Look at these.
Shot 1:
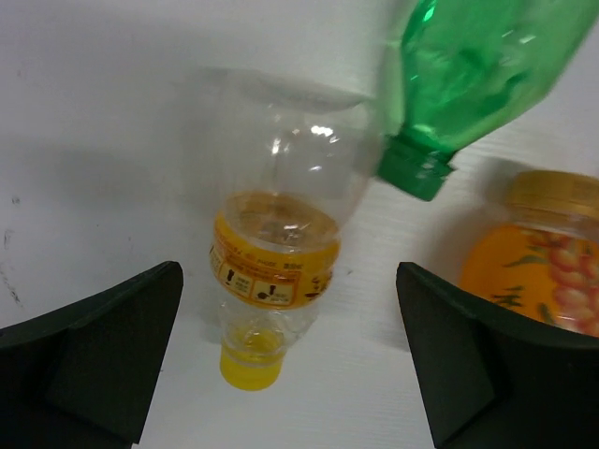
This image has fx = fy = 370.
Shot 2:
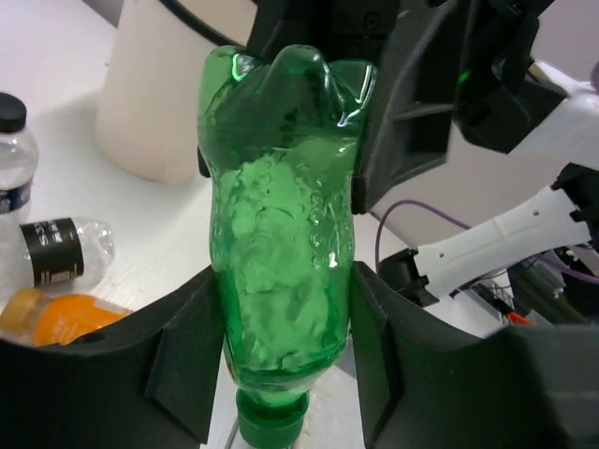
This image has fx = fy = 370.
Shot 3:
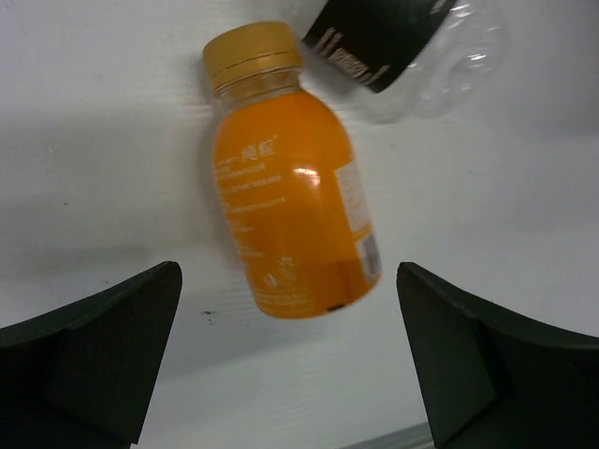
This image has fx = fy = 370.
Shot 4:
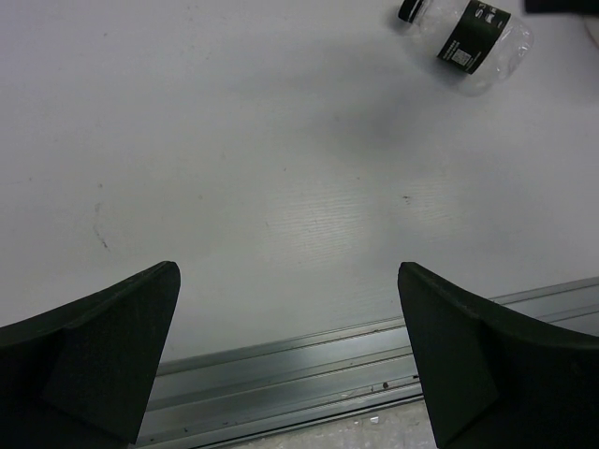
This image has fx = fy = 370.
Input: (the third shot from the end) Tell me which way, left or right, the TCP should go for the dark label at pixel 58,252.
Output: left
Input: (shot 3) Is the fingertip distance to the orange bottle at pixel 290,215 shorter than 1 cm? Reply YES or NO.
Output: NO
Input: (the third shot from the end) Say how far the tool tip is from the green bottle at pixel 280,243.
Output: 3.7 cm
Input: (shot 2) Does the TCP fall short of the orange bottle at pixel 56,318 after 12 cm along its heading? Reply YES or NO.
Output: NO
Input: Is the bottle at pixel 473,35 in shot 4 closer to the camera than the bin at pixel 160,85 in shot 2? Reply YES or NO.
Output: YES
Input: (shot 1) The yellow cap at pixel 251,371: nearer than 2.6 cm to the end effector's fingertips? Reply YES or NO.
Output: NO
